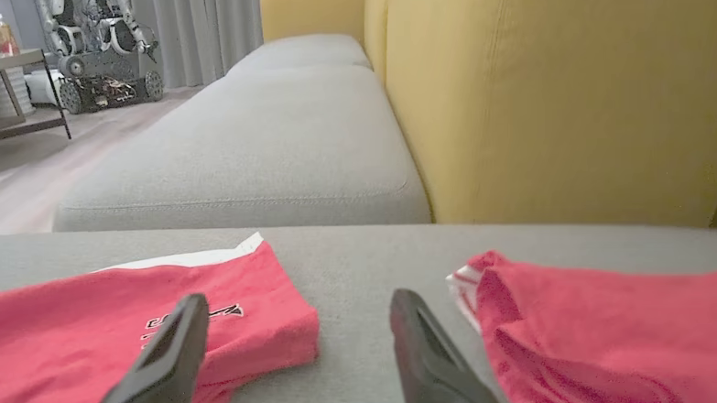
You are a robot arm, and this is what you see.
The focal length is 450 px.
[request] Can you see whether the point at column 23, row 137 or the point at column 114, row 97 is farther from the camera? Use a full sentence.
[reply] Comparing the point at column 23, row 137 with the point at column 114, row 97, the object at greater depth is the point at column 114, row 97.
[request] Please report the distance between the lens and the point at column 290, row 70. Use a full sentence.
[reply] Seen from the camera, the point at column 290, row 70 lies at a depth of 143.9 centimeters.
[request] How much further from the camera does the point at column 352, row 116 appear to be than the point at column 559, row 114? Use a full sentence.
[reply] The difference in camera distance, the point at column 352, row 116 minus the point at column 559, row 114, is 37.2 centimeters.
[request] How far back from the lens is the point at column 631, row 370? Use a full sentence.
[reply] The camera sees the point at column 631, row 370 at a depth of 19.7 centimeters.
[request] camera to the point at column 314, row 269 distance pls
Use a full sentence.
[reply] The z-distance from the camera to the point at column 314, row 269 is 34.3 centimeters.
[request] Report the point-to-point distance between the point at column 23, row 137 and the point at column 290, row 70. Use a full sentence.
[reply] The real-world distance between the point at column 23, row 137 and the point at column 290, row 70 is approximately 195.8 centimeters.
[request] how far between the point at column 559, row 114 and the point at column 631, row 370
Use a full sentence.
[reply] The Euclidean distance from the point at column 559, row 114 to the point at column 631, row 370 measures 36.5 centimeters.
